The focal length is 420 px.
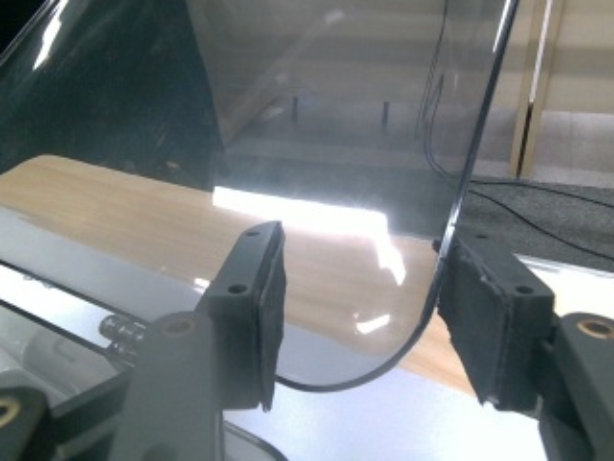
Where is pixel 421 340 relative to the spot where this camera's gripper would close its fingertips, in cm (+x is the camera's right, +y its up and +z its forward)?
(4.9, -5.4, 11.5)

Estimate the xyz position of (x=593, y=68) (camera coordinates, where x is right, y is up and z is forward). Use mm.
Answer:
(724, 409, 1008)

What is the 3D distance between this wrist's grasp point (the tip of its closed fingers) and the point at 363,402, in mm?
101

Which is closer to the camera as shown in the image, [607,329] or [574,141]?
[607,329]

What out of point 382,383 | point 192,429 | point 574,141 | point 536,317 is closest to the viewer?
point 192,429

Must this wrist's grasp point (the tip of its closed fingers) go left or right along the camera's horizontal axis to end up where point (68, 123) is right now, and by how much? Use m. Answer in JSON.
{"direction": "left", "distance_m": 0.125}

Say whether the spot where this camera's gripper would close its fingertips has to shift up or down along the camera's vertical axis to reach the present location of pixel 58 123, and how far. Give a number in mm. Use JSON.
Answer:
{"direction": "up", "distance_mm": 56}

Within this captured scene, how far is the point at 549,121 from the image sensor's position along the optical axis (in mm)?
1259

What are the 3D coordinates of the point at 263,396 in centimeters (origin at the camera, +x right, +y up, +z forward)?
(-0.8, -3.1, 7.9)

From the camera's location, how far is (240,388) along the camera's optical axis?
0.077 metres

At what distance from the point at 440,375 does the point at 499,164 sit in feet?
4.423

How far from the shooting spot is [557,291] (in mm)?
231

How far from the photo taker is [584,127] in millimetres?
1404

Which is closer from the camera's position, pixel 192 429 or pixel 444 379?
pixel 192 429

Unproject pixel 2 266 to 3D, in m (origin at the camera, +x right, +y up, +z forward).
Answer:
(-0.102, -0.012, 0.144)

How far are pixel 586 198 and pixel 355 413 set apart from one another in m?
1.310

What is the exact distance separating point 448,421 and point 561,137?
4.896ft

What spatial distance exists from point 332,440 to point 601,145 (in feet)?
5.172

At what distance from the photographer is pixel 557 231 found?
1.124 metres

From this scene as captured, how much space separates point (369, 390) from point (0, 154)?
0.666 ft

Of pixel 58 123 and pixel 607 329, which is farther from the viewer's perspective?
pixel 58 123

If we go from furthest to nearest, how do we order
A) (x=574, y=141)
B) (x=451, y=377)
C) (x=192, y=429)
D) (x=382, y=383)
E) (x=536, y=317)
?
(x=574, y=141) > (x=451, y=377) > (x=382, y=383) > (x=536, y=317) > (x=192, y=429)

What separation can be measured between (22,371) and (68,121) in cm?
13.8

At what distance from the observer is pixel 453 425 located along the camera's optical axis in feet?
0.553

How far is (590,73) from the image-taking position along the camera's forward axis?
1.021 m

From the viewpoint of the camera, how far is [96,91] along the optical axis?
0.200 metres

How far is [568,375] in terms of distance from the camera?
60 millimetres
